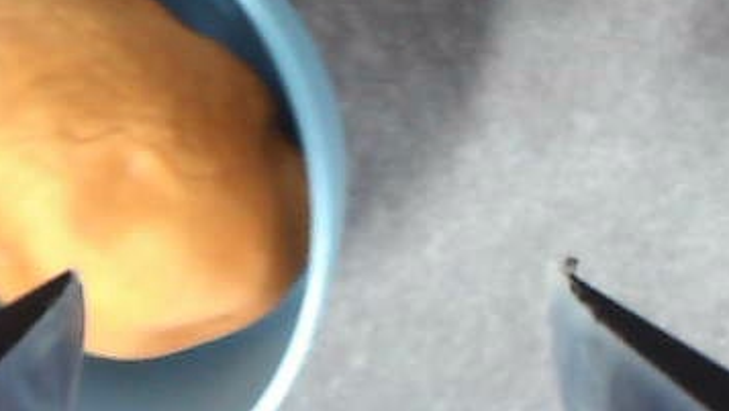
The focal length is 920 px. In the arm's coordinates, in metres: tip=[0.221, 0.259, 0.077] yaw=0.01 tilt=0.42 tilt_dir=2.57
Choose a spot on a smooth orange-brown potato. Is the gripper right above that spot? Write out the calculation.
Smooth orange-brown potato: pixel (70, 129)
Where the gripper would land: (436, 194)
Offset right in the image ≈ -0.052 m
Offset up in the image ≈ 0.020 m
Image right, in the arm's axes = (cos(yaw), sin(yaw)) = (cos(0.01), sin(0.01)) = (1.000, 0.010)
Image up, in the arm's axes = (-sin(yaw), cos(yaw)) = (-0.010, 1.000)
Move = offset right · image right + offset up · image up = -0.052 · (1.000, 0.010) + 0.020 · (-0.010, 1.000) = (-0.052, 0.019) m
Target = tip + move = (0.221, 0.259) + (-0.052, 0.019) = (0.169, 0.278) m
Distance to move = √((-0.052)² + 0.019²) = 0.055 m
Lined up (within 0.02 m)? 0.055 ≥ 0.02, so no
